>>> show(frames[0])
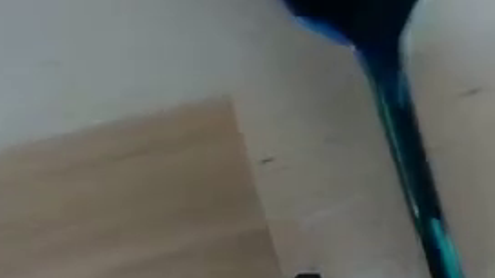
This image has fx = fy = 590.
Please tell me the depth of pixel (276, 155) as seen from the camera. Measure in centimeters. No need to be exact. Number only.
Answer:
10
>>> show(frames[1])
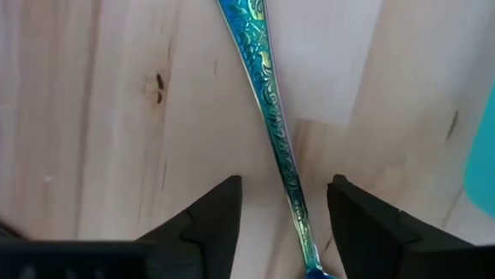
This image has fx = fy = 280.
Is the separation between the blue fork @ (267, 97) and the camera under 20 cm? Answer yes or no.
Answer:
Yes
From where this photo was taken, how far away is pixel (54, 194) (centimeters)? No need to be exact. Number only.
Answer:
11
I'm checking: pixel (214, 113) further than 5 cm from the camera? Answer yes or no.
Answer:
Yes
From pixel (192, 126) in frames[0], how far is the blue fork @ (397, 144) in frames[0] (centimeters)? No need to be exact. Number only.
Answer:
4
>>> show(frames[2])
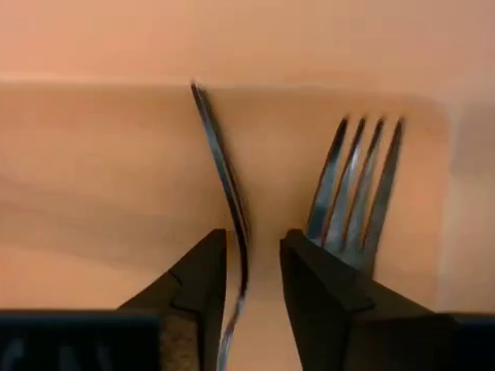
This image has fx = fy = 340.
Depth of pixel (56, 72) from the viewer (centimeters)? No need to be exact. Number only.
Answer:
10
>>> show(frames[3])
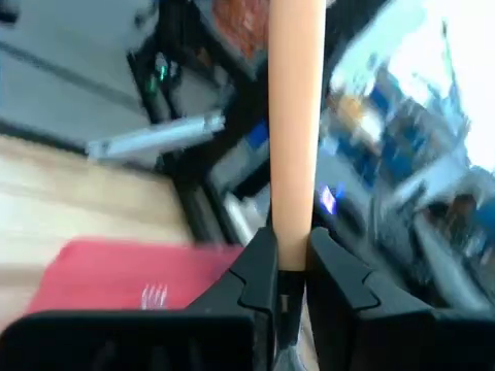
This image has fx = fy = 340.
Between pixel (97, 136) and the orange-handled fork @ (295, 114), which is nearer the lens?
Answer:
orange-handled fork @ (295, 114)
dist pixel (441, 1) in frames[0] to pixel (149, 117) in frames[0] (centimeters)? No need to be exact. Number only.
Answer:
5
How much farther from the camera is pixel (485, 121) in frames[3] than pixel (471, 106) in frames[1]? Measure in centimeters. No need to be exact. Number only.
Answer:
271
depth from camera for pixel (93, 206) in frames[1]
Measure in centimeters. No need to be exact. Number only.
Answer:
11
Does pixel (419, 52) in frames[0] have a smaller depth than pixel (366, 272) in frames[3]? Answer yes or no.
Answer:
No
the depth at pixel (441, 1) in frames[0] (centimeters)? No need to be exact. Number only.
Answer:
10
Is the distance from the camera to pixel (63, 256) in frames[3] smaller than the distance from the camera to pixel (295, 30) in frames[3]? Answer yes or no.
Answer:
No
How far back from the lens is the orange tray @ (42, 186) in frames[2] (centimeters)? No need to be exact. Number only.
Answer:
10
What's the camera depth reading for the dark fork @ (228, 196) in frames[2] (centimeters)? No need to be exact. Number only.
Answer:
11
